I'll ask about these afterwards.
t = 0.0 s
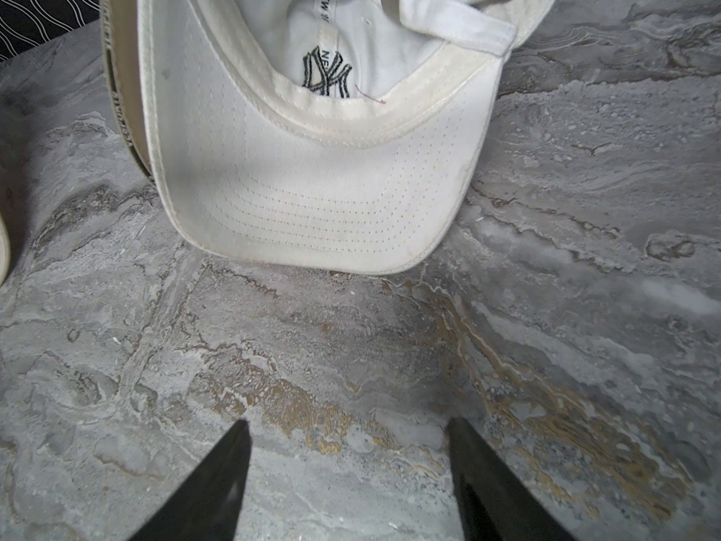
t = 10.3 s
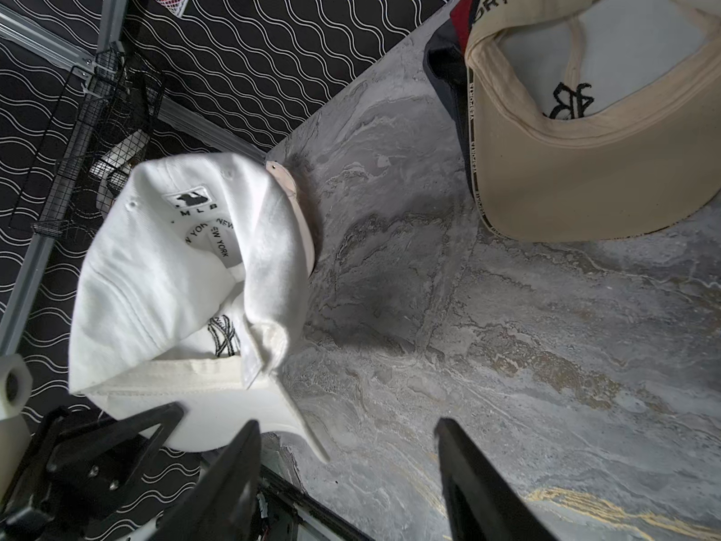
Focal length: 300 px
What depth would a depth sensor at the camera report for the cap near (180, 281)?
~0.212 m

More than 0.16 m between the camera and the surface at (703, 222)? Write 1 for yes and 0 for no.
1

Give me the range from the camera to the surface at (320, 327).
~0.530 m

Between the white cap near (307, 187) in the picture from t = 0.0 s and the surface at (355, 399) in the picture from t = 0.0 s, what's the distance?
~0.129 m

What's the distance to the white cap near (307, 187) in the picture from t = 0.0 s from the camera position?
~0.194 m

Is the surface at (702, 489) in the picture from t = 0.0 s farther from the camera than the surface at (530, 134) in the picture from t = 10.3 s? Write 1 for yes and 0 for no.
0

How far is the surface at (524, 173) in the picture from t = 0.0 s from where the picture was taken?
~0.208 m

